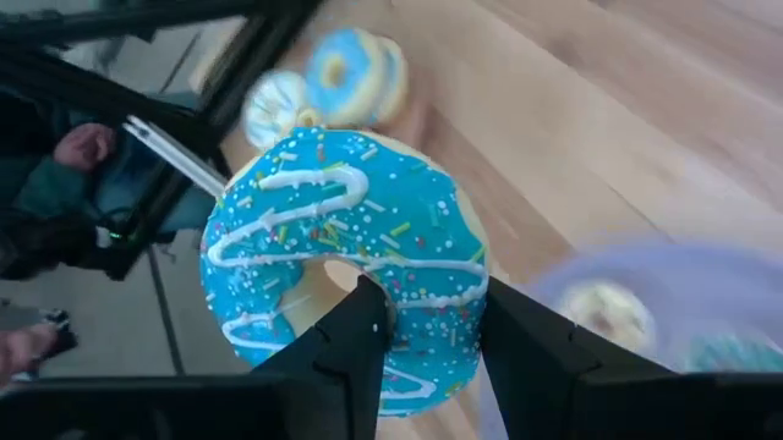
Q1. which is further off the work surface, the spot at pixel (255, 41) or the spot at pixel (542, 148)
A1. spot at pixel (255, 41)

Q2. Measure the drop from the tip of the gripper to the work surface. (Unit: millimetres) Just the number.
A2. 180

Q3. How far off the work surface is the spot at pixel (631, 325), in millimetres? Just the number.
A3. 19

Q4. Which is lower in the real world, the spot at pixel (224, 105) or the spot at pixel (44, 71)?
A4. spot at pixel (224, 105)

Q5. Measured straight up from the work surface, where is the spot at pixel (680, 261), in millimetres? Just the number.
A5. 16

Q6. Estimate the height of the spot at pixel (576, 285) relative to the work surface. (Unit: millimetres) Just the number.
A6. 16

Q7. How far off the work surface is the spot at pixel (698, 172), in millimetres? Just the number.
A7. 0

